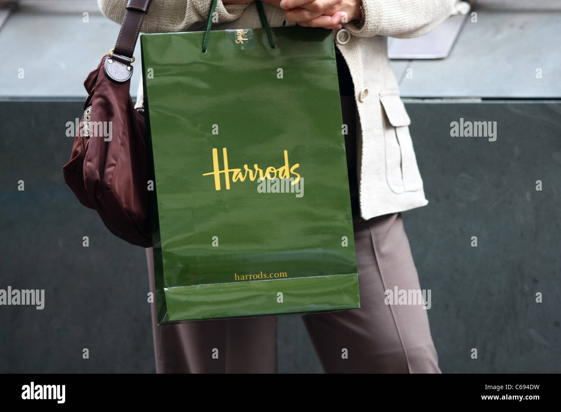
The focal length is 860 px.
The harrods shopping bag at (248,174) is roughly 0.9 feet across.
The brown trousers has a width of 1.5 feet.
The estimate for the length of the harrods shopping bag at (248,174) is 1.4 feet.
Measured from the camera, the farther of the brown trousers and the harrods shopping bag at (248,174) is the brown trousers.
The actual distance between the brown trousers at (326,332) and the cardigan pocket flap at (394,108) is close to 1.3 feet.
